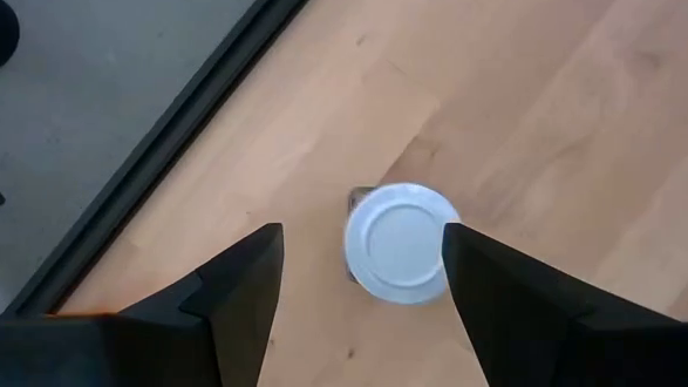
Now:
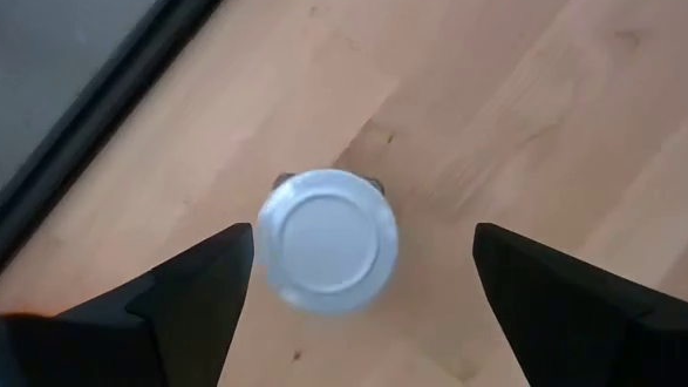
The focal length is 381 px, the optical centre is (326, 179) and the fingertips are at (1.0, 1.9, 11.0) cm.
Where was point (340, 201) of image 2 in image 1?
[416, 209]
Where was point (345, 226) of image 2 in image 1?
[420, 231]
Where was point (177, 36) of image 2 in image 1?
[242, 67]
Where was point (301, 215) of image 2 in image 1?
[385, 222]
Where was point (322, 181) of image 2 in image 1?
[400, 193]
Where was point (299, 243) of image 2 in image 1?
[383, 245]
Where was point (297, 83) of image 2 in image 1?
[349, 103]
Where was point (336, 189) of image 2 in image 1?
[413, 200]
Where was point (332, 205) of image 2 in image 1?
[410, 213]
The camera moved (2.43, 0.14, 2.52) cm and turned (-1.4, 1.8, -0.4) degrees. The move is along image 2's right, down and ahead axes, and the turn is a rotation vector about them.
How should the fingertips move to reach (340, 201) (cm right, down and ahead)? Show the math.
In image 1: (416, 209)
Lens distortion: small
Corrected for the turn = (416, 209) rotated by (1.4, -1.8, 0.4) degrees = (403, 200)
Disparity in x = 403 - 340 = 63 px
Pixels from centre = 403 - 326 = 77 px
Depth = (focal length · move right - pixels from centre · move ahead) / disparity = (381 · 2.43 - 77 · 2.52) / 63 = (925.83 - 194.04) / 63 = 731.79 / 63 = 11.6 cm
Right of the camera = (x - centre x) · depth / focal length = (340 - 326) · 11.6 / 381 = 0.4 cm
Down from the camera = (y - centre y) · depth / focal length = (201 - 179) · 11.6 / 381 = 0.7 cm
From the fingertips = (right, down, depth) - fingertips = (0.4, 0.7, 11.6) - (1.0, 1.9, 11.0) = (-0.6, -1.2, 0.6) cm
If I closed now, would that point be between the fingertips? maybe
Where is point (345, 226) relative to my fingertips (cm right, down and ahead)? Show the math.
In image 1: (420, 231)
Lens distortion: small
Corrected for the turn = (420, 231) rotated by (1.4, -1.8, 0.4) degrees = (407, 222)
Disparity in x = 407 - 345 = 62 px
Pixels from centre = 407 - 326 = 81 px
Depth = (focal length · move right - pixels from centre · move ahead) / disparity = (381 · 2.43 - 81 · 2.52) / 62 = (925.83 - 204.12) / 62 = 721.71 / 62 = 11.6 cm
Right of the camera = (x - centre x) · depth / focal length = (345 - 326) · 11.6 / 381 = 0.6 cm
Down from the camera = (y - centre y) · depth / focal length = (226 - 179) · 11.6 / 381 = 1.4 cm
From the fingertips = (right, down, depth) - fingertips = (0.6, 1.4, 11.6) - (1.0, 1.9, 11.0) = (-0.4, -0.5, 0.6) cm
If I closed now, would that point be between the fingertips? maybe
